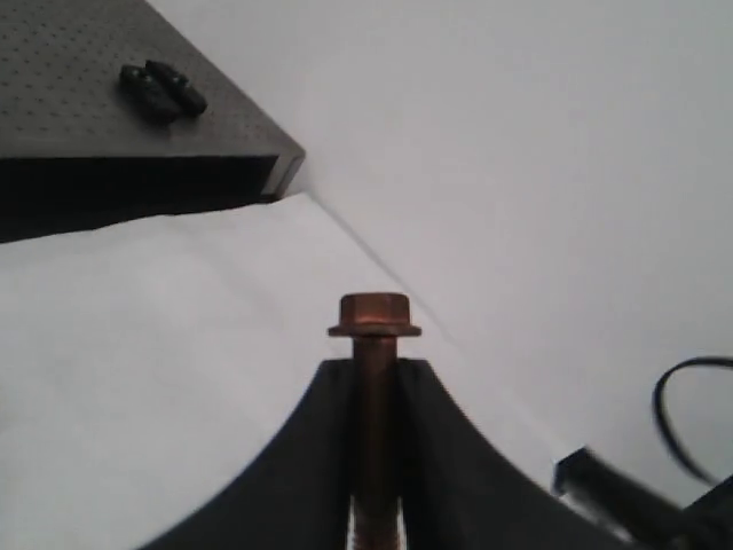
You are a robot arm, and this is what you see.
### How far off is the bolt at (372, 345) from whoever took this picture?
[A] 11.0 centimeters
[B] 23.1 centimeters
A

### What distance separates the bolt at (372, 345) from the spot at pixel (479, 382)?
[A] 52.6 centimeters
[B] 85.0 centimeters
A

### how far away is the spot at pixel (664, 482) from the camera in this shot
[A] 37.5 centimeters
[B] 62.8 centimeters
B

